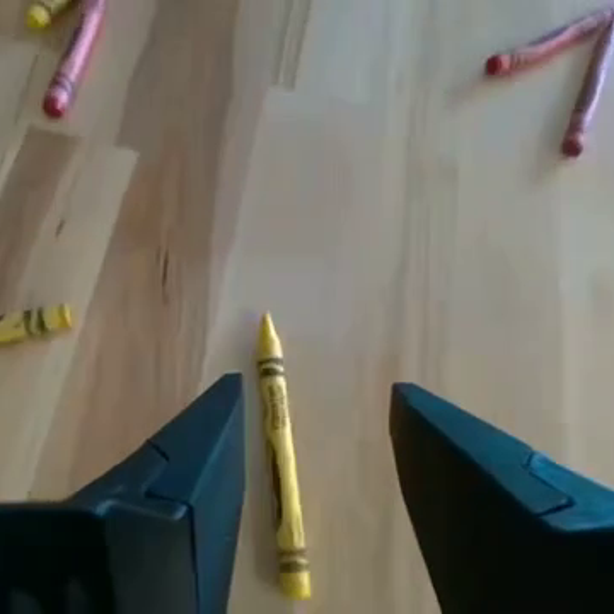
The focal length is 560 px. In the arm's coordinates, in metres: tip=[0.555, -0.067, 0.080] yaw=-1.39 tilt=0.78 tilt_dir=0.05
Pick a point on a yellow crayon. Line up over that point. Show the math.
Yellow crayon: at (278, 449)
Going straight down, the gripper lands at: (280, 462)
Offset right in the image: about 0.000 m
Offset up in the image: about 0.004 m
Image right, in the arm's axes = (cos(yaw), sin(yaw)) = (cos(-1.39), sin(-1.39)) = (0.180, -0.984)
Image up, in the arm's axes = (-sin(yaw), cos(yaw)) = (0.984, 0.180)
Move = offset right * image right + offset up * image up = 0.000 * (0.180, -0.984) + 0.004 * (0.984, 0.180) = (0.004, 0.001) m
Goal = tip + move = (0.555, -0.067) + (0.004, 0.001) = (0.559, -0.066) m
Length of the move = sqrt(0.004^2 + 0.001^2) = 0.004 m
Lined up already (within 0.02 m)? 0.004 < 0.02, so yes
